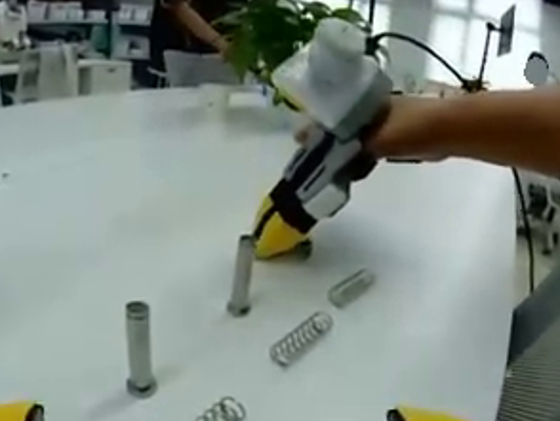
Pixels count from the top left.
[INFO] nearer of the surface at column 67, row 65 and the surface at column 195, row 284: surface at column 195, row 284
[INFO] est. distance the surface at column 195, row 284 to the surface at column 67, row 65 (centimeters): 267
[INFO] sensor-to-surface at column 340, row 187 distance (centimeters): 30
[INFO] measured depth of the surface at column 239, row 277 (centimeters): 26
